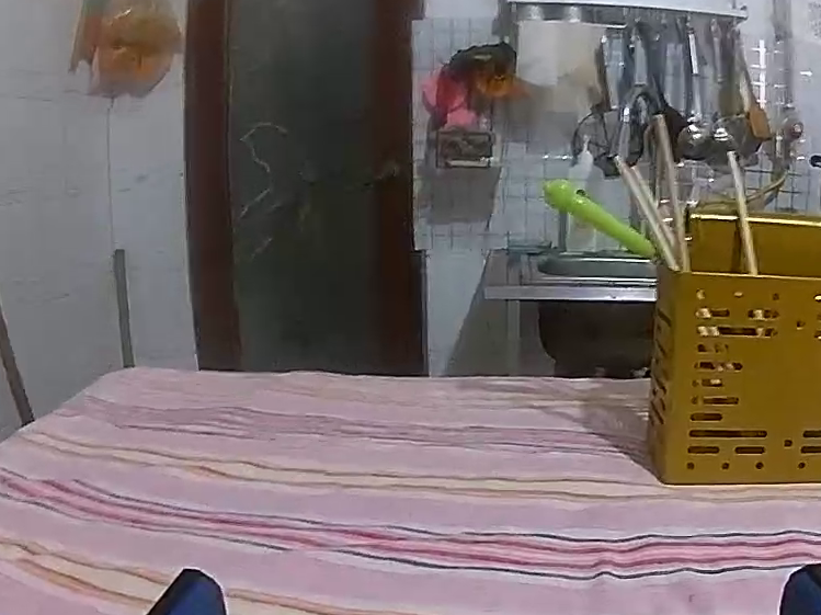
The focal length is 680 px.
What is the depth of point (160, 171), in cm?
161.5
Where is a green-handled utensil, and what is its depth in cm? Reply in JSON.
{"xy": [593, 213], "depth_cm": 40.7}
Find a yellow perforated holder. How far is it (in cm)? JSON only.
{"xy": [774, 390], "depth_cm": 38.2}
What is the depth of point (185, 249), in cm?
168.2
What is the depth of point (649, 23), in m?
1.44
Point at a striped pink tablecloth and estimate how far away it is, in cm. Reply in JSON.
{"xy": [456, 566], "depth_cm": 31.2}
